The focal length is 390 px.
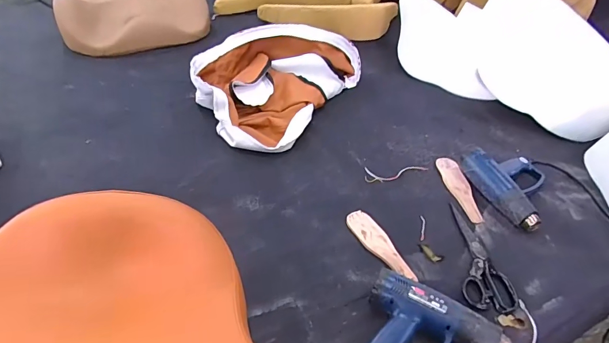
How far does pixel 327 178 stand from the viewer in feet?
3.337

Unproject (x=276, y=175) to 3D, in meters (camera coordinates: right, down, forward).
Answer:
(-0.075, 0.010, 1.010)

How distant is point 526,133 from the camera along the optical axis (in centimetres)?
123.5

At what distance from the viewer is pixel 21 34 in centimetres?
162.7

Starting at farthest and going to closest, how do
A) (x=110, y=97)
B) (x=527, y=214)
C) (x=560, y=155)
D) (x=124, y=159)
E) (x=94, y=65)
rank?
(x=94, y=65)
(x=110, y=97)
(x=560, y=155)
(x=124, y=159)
(x=527, y=214)

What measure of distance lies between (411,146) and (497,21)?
0.603 meters

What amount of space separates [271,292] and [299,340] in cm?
10.9

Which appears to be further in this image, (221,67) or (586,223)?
(221,67)

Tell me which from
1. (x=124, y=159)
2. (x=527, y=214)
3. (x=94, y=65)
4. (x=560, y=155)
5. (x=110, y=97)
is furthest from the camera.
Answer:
(x=94, y=65)

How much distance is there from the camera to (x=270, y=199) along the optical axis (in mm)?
940

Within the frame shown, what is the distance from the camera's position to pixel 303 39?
4.487 feet

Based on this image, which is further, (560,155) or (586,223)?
(560,155)

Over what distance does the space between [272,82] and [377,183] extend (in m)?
0.517

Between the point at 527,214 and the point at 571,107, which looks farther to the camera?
the point at 571,107

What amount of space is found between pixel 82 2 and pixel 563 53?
1.721 metres

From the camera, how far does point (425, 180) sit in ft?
3.334

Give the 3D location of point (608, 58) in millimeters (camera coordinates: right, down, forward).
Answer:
(867, -322, 1100)

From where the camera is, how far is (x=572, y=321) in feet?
2.692

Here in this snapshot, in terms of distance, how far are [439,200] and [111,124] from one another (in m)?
0.940

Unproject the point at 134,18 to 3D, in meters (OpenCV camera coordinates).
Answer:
(-0.676, -0.609, 1.539)

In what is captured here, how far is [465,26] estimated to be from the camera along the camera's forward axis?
1446 mm

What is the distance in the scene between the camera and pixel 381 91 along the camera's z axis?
1.406 meters

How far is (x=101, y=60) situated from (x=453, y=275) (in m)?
1.476
